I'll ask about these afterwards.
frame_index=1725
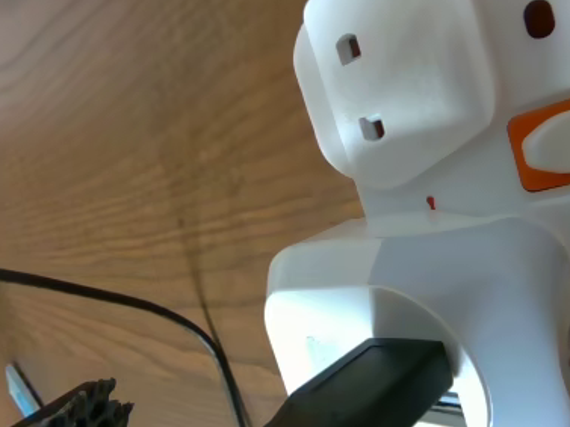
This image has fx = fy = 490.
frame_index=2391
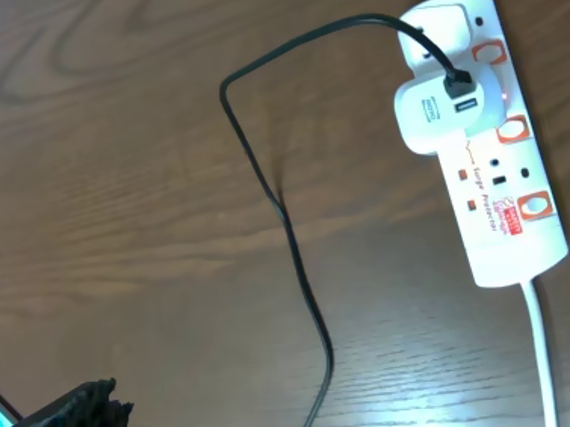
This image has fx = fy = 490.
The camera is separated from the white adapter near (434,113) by 30.4 cm.
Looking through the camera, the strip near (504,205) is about 31.7 cm away.
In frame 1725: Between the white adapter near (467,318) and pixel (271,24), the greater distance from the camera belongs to pixel (271,24).
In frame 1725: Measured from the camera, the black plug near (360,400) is 6.5 cm away.
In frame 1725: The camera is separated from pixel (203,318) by 25.3 cm.
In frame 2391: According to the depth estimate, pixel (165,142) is 47.3 cm from the camera.
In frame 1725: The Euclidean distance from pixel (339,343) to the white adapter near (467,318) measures 2.9 cm.
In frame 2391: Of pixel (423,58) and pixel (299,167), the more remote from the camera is pixel (299,167).
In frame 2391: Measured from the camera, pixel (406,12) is 34.3 cm away.
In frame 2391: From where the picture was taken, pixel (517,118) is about 31.5 cm away.
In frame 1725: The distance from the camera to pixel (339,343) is 9.4 cm.
